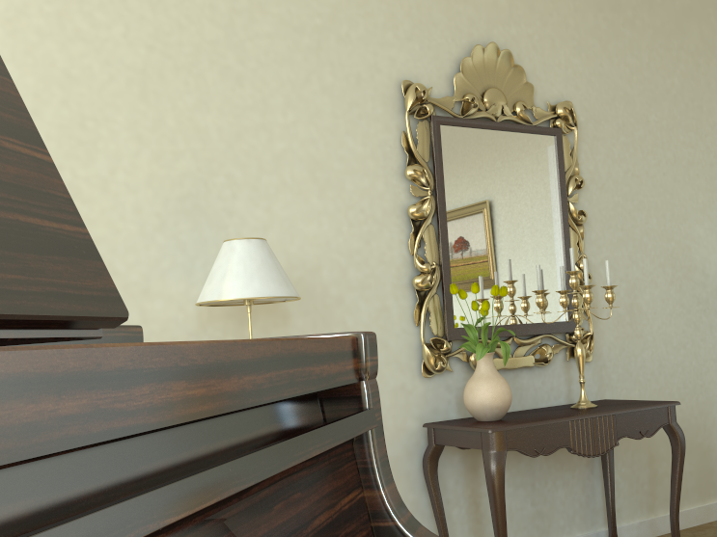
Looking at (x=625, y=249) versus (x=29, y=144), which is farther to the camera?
(x=625, y=249)

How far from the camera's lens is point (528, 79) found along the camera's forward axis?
4382mm

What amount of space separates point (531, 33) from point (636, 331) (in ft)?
5.51

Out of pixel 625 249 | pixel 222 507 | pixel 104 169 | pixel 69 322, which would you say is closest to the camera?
pixel 69 322

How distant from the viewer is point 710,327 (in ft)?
16.1

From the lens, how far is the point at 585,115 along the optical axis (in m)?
4.56

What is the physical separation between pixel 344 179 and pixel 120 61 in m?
1.03

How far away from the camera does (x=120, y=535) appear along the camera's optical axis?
0.39m

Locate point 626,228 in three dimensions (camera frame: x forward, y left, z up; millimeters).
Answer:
(4635, -1468, 222)

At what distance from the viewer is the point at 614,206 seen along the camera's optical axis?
15.1 ft

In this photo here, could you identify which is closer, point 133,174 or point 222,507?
point 222,507

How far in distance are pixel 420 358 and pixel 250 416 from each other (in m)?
3.19

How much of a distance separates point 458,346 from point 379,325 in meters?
0.44

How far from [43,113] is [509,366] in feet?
7.55

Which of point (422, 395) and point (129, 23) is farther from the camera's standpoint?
point (422, 395)

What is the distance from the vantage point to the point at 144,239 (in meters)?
3.30

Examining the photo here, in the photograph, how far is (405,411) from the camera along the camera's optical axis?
3.79m

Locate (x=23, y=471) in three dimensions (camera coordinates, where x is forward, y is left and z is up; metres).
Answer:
(0.43, 0.17, -0.10)

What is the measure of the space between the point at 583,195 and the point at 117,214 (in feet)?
7.99

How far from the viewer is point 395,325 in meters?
3.82

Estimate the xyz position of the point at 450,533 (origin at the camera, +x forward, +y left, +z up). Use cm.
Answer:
(384, -42, -121)

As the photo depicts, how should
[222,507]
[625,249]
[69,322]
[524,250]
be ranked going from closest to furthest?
[69,322] < [222,507] < [524,250] < [625,249]

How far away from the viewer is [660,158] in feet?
15.9
